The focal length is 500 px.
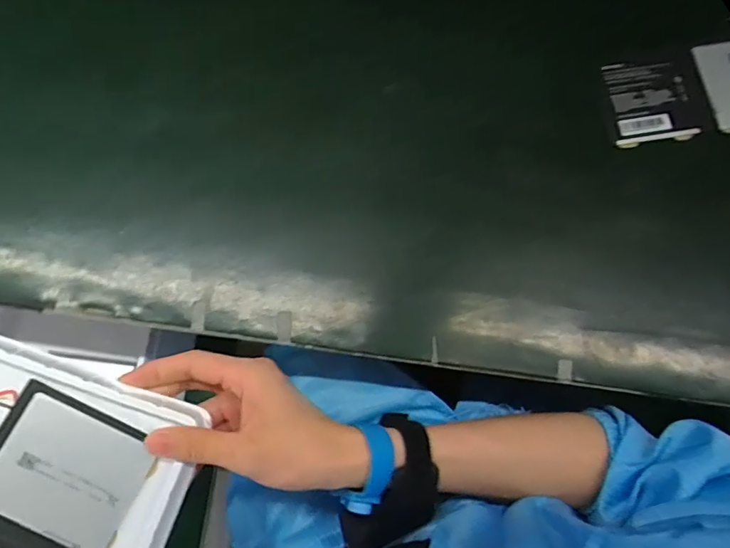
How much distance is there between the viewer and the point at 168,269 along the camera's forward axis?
0.408 m

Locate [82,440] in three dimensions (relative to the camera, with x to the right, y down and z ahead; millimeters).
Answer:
(-177, 104, 312)

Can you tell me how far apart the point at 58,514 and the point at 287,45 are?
401 mm

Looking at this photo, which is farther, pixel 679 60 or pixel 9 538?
pixel 679 60

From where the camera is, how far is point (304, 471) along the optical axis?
0.312 meters

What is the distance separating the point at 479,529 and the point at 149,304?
0.294 meters

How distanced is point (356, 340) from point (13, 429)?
234 millimetres

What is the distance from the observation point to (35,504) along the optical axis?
303mm

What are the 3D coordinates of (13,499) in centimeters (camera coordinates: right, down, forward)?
(-21.3, 13.7, 30.2)

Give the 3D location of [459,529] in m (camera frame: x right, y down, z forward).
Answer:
(0.061, 0.165, 0.320)

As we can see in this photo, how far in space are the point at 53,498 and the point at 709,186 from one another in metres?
0.524

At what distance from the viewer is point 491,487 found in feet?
1.242

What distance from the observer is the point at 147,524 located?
0.309 m

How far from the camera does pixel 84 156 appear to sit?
443 millimetres

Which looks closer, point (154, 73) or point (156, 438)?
point (156, 438)

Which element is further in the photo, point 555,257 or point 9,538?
point 555,257

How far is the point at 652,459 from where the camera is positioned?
13.80 inches

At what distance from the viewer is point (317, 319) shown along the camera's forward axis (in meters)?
0.396

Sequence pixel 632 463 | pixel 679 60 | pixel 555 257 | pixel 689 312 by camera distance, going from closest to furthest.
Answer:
pixel 632 463 < pixel 679 60 < pixel 689 312 < pixel 555 257

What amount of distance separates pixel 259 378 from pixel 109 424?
0.098m

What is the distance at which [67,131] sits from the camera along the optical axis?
450 millimetres

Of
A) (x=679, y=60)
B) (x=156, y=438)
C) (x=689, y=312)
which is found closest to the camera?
(x=156, y=438)

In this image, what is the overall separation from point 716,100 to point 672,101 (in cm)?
4.9
